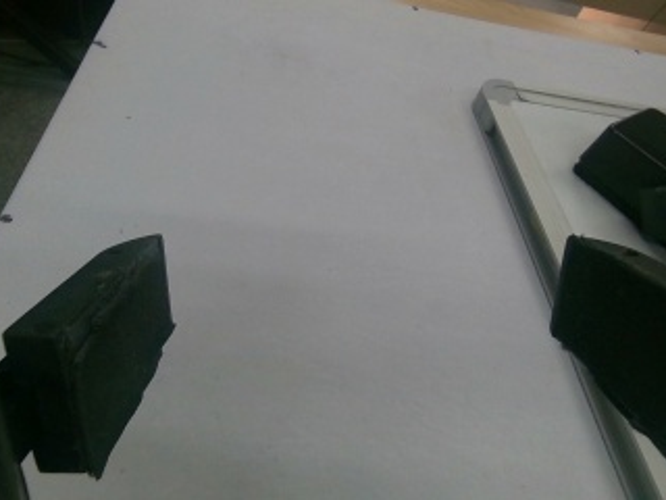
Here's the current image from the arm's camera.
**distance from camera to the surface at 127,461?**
around 124 mm

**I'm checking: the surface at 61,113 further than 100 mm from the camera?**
yes

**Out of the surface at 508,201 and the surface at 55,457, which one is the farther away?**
the surface at 508,201

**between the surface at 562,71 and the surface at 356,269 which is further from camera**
the surface at 562,71

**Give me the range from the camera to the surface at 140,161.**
around 194 mm

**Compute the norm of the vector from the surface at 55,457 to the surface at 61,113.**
around 186 mm

